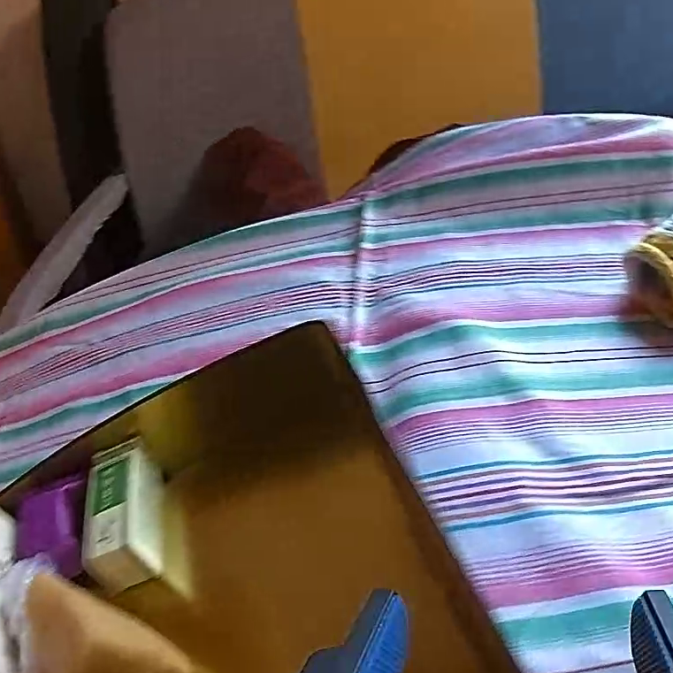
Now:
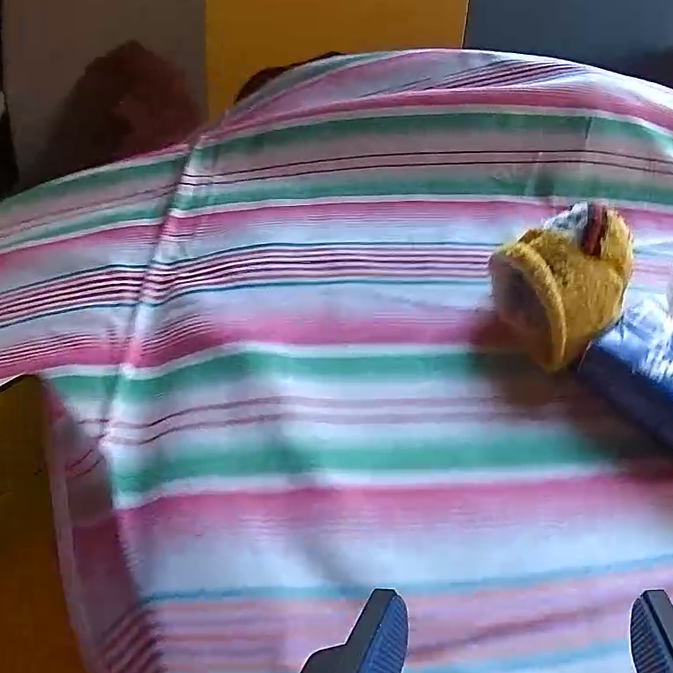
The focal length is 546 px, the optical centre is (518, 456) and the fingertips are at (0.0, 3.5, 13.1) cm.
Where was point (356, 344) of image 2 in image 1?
[536, 319]
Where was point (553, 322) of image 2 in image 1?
out of view
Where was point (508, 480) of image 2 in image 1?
[658, 393]
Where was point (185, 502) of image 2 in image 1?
[432, 417]
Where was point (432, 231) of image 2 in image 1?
[570, 247]
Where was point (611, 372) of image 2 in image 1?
out of view
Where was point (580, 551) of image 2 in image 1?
out of view
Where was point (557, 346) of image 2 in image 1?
out of view
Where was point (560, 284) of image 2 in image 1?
out of view
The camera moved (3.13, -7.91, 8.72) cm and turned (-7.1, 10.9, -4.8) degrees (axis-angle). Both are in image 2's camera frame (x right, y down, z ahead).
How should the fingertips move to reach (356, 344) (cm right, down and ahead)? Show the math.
Same point in image 1: (536, 319)
Lens distortion: small
Corrected for the turn = (536, 319) rotated by (7.1, -10.9, 4.8) degrees = (445, 240)
Shift in y = 240 - 344 = -104 px
Pixels from centre = 240 - 456 = -216 px
Depth = (focal length × move down - pixels from centre × move ahead) / shift = (546 × (-7.91) - (-216) × 8.72) / (-104) = (-4318.86 - (-1883.52)) / (-104) = -2435.34 / (-104) = 23.4 cm
Right of the camera ≈ -7.3 cm
Down from the camera ≈ -5.1 cm
Offset = (right, down, depth) - fingertips = (-7.3, -5.1, 23.4) - (0.0, 3.5, 13.1) = (-7.3, -8.6, 10.3) cm
Between the fingers? no
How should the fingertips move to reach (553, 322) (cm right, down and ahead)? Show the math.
Same point in image 1: out of view, so can't triangulate
Depth ≈ 22.7 cm
Right of the camera = (x - centre x) × depth / focal length = (553 - 518) × 22.7 / 546 = 1.5 cm
Down from the camera = (y - centre y) × depth / focal length = (322 - 456) × 22.7 / 546 = -5.6 cm
Offset = (right, down, depth) - fingertips = (1.5, -5.6, 22.7) - (0.0, 3.5, 13.1) = (1.5, -9.1, 9.6) cm
Between the fingers? no
